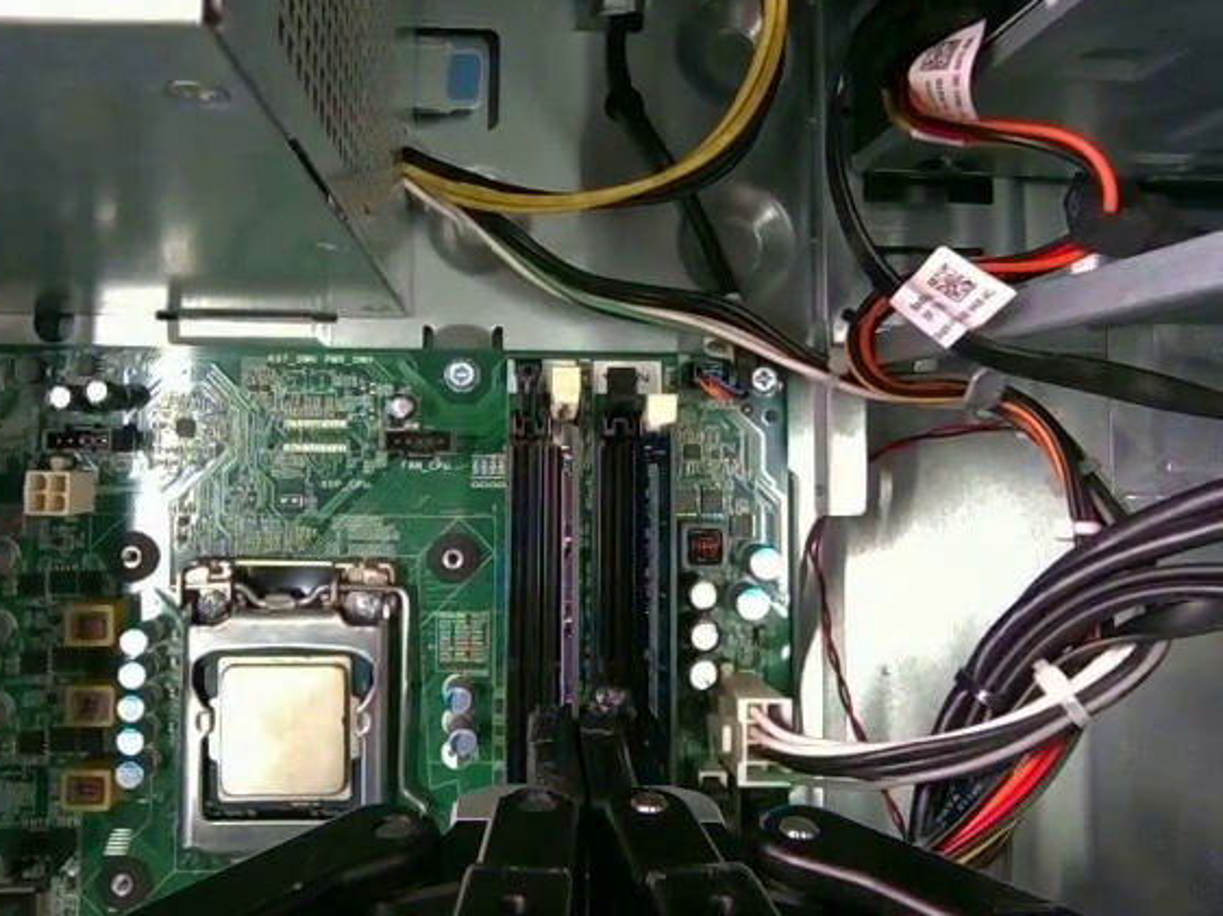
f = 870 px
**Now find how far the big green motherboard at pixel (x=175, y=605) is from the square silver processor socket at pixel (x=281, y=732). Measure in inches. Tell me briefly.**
Straight line: 1.5 inches.

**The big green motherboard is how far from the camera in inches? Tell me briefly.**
About 7.9 inches.

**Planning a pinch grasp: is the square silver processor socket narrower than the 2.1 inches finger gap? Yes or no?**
Yes

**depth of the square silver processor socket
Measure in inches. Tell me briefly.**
7.7 inches or so.

